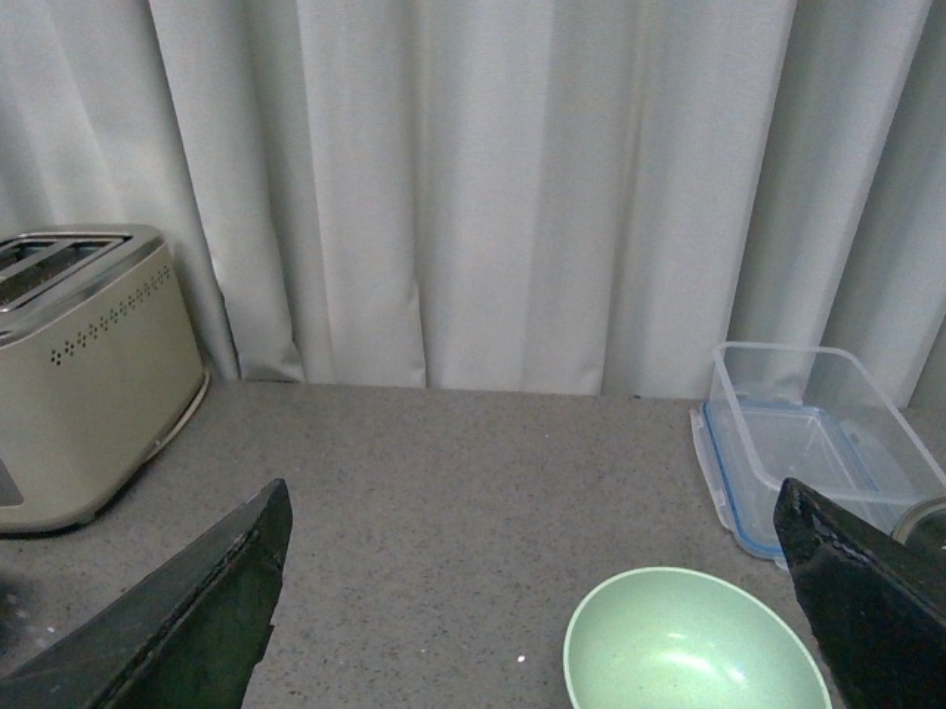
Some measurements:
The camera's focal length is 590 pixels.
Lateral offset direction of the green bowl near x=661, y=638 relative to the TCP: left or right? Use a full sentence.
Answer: In the photo, the green bowl is found to the right of the gripper.
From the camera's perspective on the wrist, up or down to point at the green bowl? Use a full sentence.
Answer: In image space, the end effector points at the green bowl after moving down.
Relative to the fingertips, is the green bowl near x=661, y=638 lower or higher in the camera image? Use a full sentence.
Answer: The green bowl near x=661, y=638 is lower in the camera image.
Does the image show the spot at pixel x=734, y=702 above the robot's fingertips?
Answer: No.
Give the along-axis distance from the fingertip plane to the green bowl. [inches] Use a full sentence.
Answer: For the fingertips to be even with the green bowl, the arm must advance 6.2 inches.
